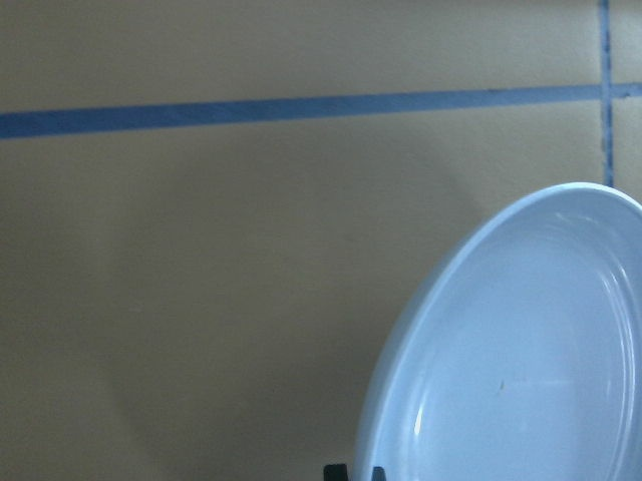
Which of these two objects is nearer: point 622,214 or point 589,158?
point 622,214

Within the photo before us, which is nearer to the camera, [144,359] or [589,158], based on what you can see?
[144,359]

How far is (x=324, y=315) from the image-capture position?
0.234 meters

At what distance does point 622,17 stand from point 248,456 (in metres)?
0.360

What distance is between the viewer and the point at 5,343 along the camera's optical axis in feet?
0.581

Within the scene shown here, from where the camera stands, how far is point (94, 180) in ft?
0.609

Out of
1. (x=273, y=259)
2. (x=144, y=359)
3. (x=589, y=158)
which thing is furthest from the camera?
(x=589, y=158)

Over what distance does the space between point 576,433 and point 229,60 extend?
0.242 m

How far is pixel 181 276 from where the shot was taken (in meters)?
0.203

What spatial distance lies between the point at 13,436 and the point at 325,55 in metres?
0.210

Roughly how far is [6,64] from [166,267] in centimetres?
9.5

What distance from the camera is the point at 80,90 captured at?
0.595 feet

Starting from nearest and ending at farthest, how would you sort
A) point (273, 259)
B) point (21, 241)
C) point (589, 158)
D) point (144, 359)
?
point (21, 241), point (144, 359), point (273, 259), point (589, 158)

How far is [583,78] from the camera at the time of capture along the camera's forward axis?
11.85 inches

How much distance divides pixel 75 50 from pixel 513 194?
239 mm

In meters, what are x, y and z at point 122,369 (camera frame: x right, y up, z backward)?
(-0.083, -0.053, -0.196)

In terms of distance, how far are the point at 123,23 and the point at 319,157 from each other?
0.099m

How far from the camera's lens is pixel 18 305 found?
17.8 cm

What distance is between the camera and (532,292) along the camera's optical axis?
0.690 feet

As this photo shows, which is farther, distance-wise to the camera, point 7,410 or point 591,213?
point 591,213

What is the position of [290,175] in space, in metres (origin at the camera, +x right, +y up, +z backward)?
(-0.015, 0.032, -0.221)

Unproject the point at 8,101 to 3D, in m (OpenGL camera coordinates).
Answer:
(-0.116, 0.052, -0.172)

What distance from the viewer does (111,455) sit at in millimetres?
196
